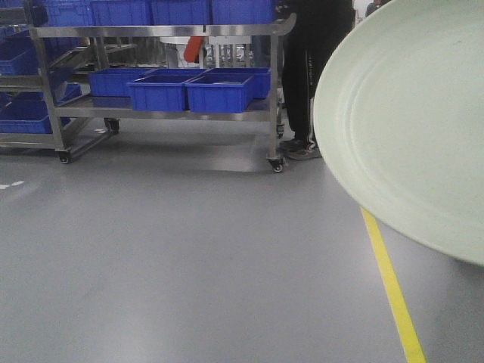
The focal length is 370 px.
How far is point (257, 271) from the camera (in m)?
1.499
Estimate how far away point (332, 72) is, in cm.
28.2
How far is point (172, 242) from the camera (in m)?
1.712
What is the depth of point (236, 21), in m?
2.140
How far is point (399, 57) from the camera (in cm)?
29.1
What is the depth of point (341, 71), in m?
0.287
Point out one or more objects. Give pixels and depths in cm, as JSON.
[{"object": "pale green round plate", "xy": [399, 104], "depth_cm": 26.9}]
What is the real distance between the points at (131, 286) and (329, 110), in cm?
135.7
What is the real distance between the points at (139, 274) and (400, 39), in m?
1.402
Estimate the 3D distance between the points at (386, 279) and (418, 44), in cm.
129.9
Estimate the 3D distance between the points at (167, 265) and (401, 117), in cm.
141.6
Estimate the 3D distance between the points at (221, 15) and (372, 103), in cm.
210.5
